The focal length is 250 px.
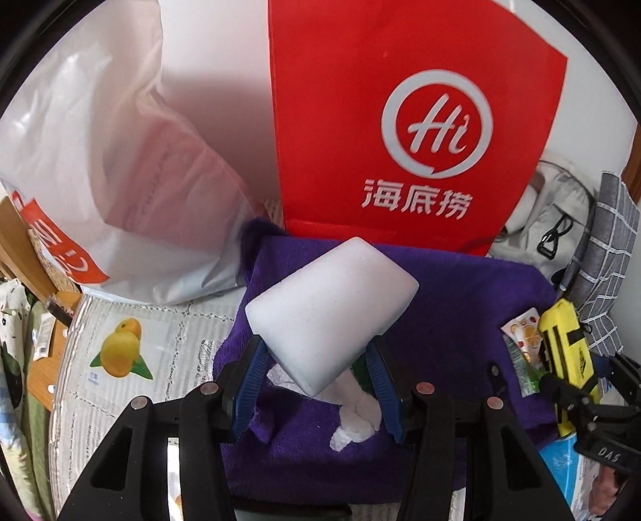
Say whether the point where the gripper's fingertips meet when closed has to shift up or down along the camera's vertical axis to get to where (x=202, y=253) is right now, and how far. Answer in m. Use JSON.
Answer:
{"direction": "up", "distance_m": 0.055}

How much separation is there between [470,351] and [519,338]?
2.19 inches

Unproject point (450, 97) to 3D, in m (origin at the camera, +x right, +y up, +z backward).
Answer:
(0.087, 0.117, -0.108)

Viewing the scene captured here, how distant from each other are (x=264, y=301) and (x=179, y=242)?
0.285ft

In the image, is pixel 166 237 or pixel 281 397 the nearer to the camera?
pixel 166 237

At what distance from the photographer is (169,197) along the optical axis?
13.0 cm

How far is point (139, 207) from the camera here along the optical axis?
11.1 centimetres

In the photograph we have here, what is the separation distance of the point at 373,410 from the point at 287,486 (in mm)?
83

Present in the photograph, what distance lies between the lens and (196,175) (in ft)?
0.480

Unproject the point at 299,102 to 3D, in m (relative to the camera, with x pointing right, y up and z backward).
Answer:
(-0.011, 0.112, -0.127)

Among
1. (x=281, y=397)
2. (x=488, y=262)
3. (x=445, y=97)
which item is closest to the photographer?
(x=445, y=97)

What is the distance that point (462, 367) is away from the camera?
0.186m

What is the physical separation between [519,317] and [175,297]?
33.4cm

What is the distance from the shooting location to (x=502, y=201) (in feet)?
0.558

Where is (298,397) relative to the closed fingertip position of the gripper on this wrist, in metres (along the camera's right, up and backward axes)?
(-0.013, -0.054, -0.038)

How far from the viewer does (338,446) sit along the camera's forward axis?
0.475 ft

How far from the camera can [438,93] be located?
109 millimetres

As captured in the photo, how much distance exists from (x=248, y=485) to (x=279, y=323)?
0.371ft

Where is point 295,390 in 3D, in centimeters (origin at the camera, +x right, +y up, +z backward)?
(-1.5, -7.9, -16.2)

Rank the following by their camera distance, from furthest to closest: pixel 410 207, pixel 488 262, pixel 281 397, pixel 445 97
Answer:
pixel 488 262, pixel 410 207, pixel 281 397, pixel 445 97

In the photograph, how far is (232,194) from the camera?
186mm

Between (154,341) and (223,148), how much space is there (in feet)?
0.737

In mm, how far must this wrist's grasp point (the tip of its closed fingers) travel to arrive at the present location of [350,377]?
53

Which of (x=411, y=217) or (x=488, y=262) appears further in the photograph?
(x=488, y=262)

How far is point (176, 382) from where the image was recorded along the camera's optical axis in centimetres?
17.4

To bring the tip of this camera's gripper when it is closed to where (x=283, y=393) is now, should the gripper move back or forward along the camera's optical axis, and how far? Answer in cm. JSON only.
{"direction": "forward", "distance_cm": 3.4}

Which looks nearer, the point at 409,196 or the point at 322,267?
the point at 322,267
